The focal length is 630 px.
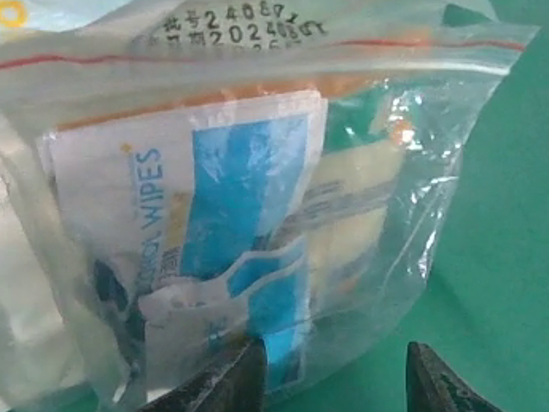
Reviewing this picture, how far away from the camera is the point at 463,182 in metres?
0.160

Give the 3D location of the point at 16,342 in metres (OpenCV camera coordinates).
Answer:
(-0.060, 0.033, 0.153)

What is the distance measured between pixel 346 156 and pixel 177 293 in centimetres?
4.3

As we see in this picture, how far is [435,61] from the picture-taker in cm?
12.0

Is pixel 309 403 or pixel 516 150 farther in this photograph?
pixel 309 403

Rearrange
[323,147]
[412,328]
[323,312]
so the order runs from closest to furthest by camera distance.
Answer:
[323,147], [323,312], [412,328]

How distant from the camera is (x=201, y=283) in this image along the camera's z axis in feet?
0.416

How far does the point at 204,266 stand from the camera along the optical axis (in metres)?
0.125

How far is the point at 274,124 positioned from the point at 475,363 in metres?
0.095

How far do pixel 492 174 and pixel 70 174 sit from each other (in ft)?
0.314

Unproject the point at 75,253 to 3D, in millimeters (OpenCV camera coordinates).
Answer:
(-35, 9, 118)

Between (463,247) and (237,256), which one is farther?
(463,247)

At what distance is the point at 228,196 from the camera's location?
0.117 metres

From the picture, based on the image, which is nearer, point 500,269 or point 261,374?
point 261,374

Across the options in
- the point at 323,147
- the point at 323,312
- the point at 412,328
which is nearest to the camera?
the point at 323,147

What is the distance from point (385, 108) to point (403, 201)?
0.088 ft

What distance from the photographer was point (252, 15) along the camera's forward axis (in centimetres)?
11.1

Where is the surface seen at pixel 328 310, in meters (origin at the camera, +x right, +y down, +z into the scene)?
(0.013, 0.026, 0.153)

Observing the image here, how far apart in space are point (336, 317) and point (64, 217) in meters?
0.073

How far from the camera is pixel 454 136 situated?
0.136 m

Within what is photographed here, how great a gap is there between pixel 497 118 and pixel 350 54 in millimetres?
47

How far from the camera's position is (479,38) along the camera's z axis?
0.401 feet

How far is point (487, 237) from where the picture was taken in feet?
0.516
